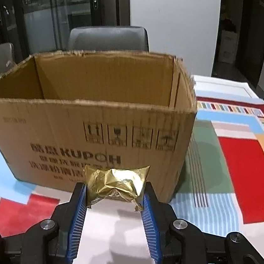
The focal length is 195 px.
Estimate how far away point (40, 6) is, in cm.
119.8
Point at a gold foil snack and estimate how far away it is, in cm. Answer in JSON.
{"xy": [115, 184], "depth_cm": 11.0}
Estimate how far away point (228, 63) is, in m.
2.85
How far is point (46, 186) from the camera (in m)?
0.26
